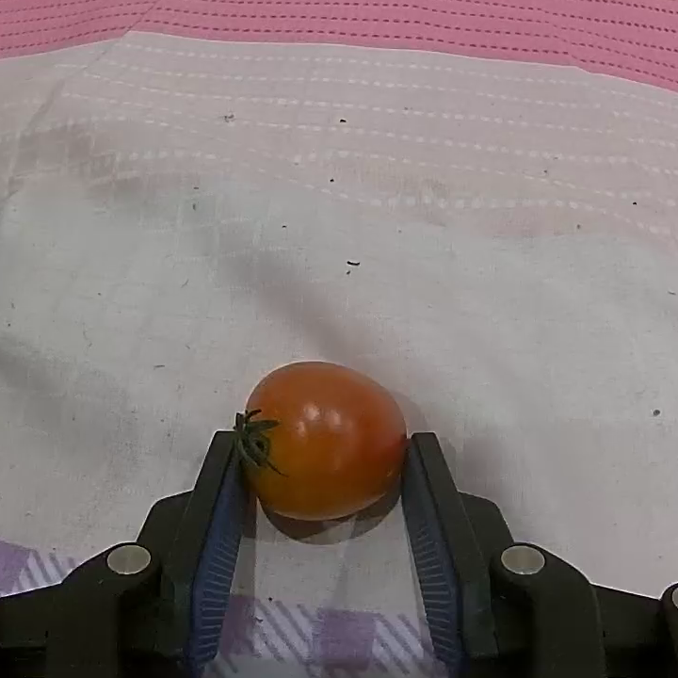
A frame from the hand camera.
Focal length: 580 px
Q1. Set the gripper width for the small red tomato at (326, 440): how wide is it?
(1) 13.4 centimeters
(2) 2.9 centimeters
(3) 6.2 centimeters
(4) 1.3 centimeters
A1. (2)

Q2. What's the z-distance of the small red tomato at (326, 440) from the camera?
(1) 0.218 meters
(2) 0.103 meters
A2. (2)

